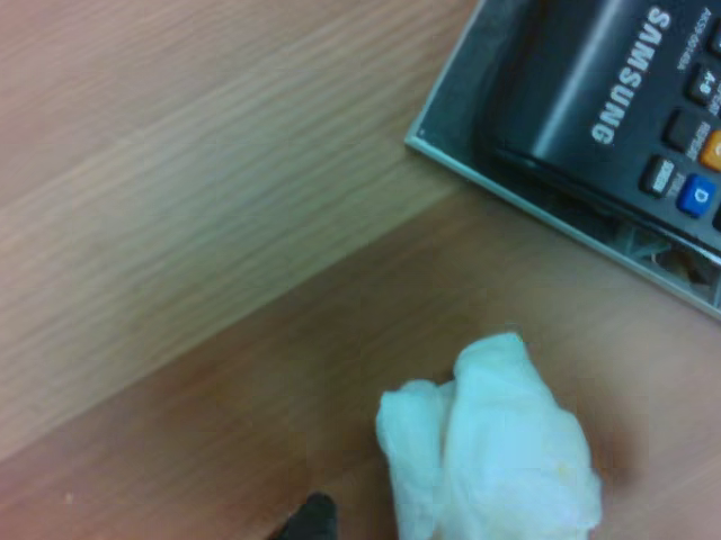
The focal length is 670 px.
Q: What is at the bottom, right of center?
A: It is a crumpled, soft-looking white item, like a tissue or cloth.
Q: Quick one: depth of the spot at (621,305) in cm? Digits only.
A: 14.9
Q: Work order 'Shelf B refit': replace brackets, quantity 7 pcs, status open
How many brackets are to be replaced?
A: 7 pcs
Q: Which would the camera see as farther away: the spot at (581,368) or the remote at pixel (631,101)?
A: spot at (581,368)
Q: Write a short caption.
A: Items on a wooden surface
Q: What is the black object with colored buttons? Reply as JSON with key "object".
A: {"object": "remote control"}
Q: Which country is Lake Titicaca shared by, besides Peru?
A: Bolivia
